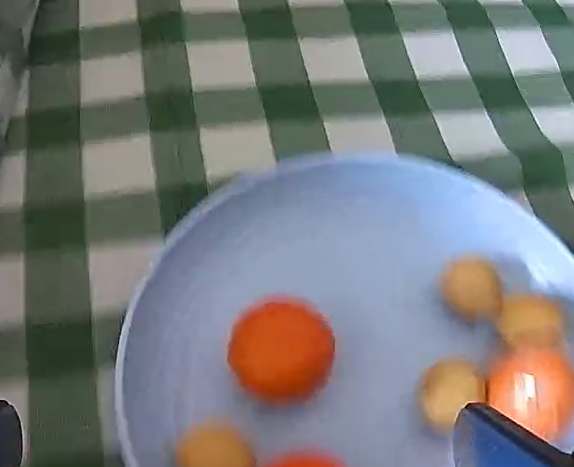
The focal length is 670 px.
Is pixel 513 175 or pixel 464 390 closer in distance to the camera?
pixel 464 390

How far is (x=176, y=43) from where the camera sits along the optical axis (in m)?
0.347

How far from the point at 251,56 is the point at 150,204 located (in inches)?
4.23

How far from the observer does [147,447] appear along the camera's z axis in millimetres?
210

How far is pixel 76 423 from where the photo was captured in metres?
0.234

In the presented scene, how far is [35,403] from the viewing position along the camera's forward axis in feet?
0.775

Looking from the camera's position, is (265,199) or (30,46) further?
(30,46)

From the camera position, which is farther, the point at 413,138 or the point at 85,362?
the point at 413,138

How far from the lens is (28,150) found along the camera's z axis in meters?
0.301

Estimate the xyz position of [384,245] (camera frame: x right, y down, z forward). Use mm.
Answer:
(42, 5, 281)

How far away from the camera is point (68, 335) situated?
0.834ft

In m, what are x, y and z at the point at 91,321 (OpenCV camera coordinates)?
(-0.079, 0.035, 0.259)

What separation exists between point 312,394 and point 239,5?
9.08 inches

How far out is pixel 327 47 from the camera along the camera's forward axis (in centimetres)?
35.9

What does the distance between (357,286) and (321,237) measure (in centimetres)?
2.6

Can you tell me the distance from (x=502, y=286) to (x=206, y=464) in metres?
0.142

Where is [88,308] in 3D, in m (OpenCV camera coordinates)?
(-0.081, 0.030, 0.262)

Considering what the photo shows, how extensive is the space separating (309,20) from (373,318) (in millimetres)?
189

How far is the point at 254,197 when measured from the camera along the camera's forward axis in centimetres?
27.1

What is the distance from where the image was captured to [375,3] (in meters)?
0.381

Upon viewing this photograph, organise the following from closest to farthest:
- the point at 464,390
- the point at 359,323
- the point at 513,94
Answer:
the point at 464,390
the point at 359,323
the point at 513,94

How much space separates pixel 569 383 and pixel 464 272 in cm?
6.3

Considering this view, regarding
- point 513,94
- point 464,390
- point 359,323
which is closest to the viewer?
point 464,390
